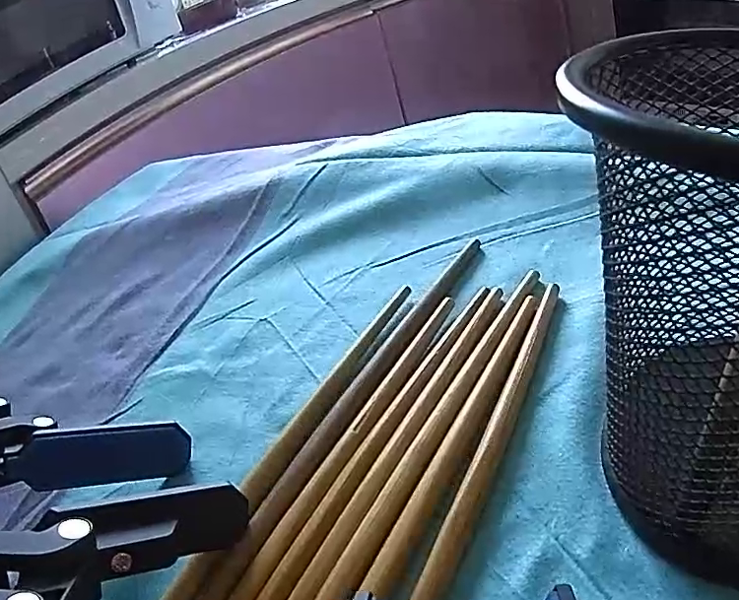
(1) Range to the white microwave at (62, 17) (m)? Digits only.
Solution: 0.764
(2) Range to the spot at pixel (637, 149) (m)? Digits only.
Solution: 0.074
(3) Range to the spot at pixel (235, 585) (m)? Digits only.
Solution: 0.138
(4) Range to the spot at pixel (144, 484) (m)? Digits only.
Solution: 0.183
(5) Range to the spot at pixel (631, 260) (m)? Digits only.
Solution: 0.094
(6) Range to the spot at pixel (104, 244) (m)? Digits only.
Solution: 0.370
